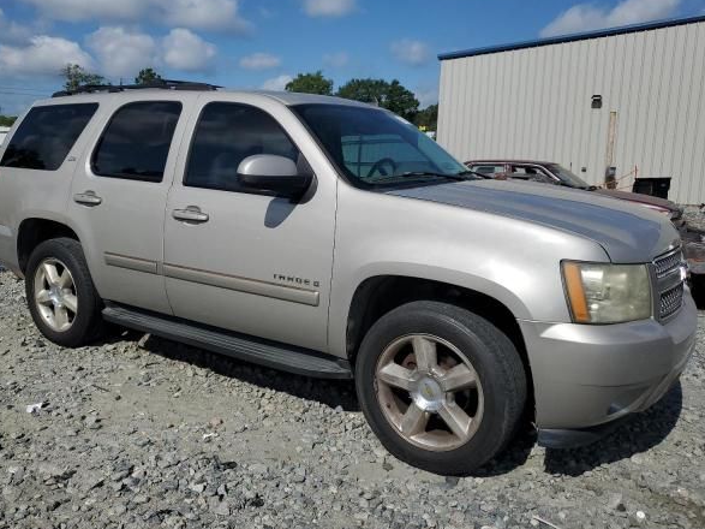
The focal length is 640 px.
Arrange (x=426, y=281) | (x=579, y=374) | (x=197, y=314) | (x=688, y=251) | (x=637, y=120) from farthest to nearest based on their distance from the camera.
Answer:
(x=637, y=120) > (x=688, y=251) > (x=197, y=314) > (x=426, y=281) > (x=579, y=374)

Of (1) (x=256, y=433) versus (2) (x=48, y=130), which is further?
(2) (x=48, y=130)

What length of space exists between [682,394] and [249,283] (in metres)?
2.82

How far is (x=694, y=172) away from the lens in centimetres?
1773

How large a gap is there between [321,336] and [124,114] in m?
2.21

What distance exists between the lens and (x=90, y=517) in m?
2.68

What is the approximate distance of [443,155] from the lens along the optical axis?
14.1ft

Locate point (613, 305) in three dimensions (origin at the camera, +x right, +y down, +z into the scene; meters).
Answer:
(1.09, 0.17, 2.69)

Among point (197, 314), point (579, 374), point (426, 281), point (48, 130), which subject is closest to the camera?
point (579, 374)

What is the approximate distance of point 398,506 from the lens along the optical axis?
9.36ft

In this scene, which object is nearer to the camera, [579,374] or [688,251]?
[579,374]

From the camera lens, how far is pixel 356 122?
3907mm

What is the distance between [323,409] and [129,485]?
1.27 m

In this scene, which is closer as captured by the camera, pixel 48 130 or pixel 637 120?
pixel 48 130

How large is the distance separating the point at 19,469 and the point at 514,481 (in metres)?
2.37

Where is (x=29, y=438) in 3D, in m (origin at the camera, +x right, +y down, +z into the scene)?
(-1.73, 0.93, 3.40)

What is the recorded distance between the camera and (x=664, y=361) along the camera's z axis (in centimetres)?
281

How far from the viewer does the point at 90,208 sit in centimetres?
425

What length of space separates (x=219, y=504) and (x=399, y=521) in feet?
2.58

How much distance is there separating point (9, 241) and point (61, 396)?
1.60 metres

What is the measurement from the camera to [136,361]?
4601mm

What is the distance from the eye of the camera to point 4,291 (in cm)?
645

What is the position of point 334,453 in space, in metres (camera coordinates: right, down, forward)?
(-0.09, 0.98, 3.33)
